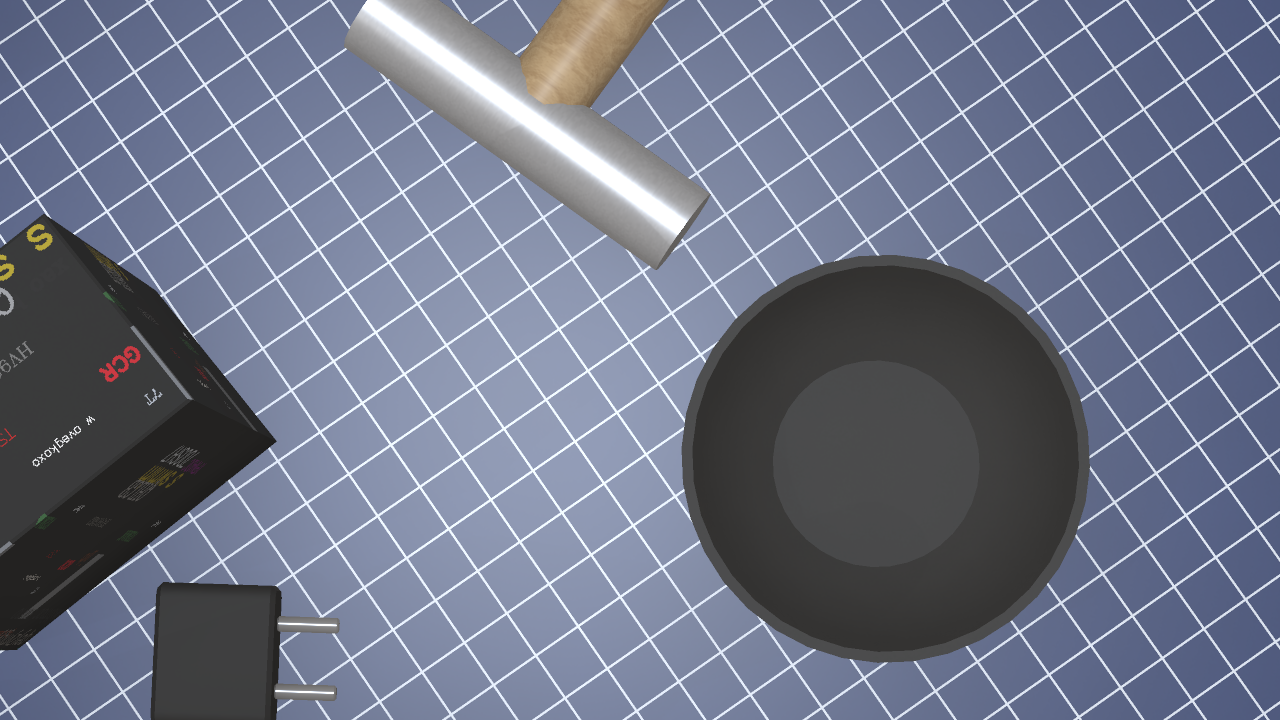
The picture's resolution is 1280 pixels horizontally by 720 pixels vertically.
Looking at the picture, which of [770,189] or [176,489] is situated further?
[770,189]

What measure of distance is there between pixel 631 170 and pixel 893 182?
80 millimetres

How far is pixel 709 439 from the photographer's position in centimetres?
82.7

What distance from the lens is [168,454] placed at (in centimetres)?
73.2

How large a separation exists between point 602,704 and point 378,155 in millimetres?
171

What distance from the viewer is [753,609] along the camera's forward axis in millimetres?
812

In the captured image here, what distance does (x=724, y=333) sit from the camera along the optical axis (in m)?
0.818

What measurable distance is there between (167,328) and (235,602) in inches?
3.54

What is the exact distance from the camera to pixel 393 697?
0.845m

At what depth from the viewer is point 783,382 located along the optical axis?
2.771 ft

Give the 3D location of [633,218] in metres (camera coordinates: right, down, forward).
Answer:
(-0.002, -0.040, 0.832)

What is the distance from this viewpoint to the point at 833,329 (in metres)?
0.842

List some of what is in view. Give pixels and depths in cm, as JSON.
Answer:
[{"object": "bowl", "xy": [885, 458], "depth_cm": 84.7}]

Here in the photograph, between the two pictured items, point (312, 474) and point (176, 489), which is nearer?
point (176, 489)

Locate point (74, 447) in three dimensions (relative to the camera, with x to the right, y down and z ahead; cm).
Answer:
(-13.1, 2.0, 68.5)

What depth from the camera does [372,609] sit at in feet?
2.779

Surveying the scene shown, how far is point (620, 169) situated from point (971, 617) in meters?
0.159
